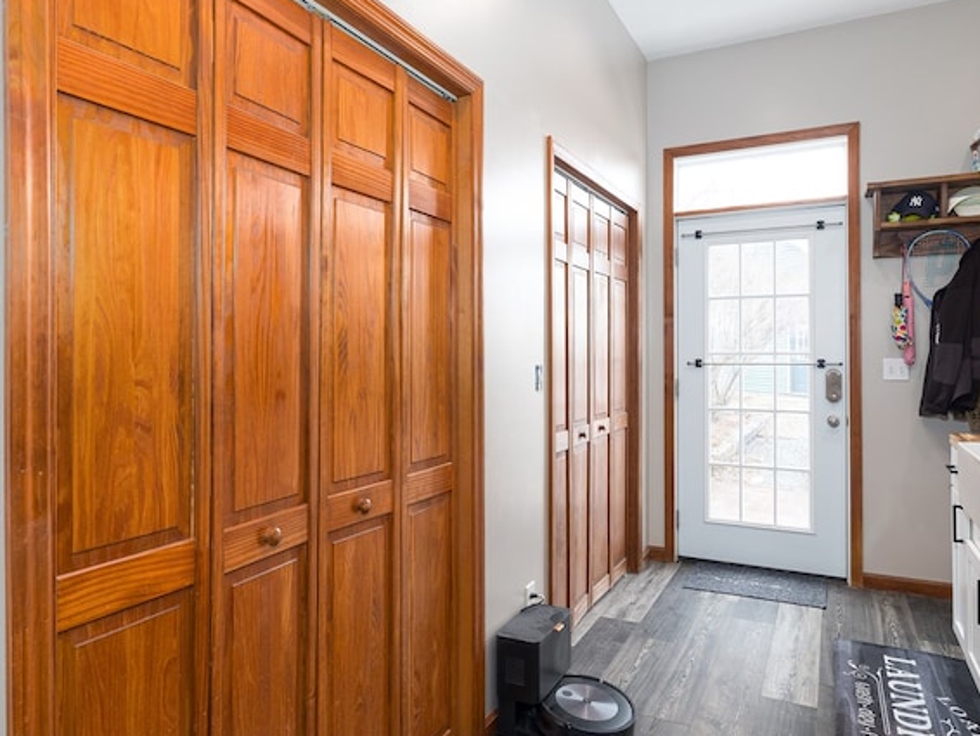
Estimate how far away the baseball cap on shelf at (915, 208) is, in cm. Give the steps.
Endpoints: (886, 214), (938, 209)
True span ≈ 26.3 cm
Span in pixels = √((938 − 886)² + (214 − 209)²) = 52 px
Focal length ≈ 660 px
Distance from the camera = focal length × true span / span in pixels = 660 × 26.3 / 52 = 333.8 cm
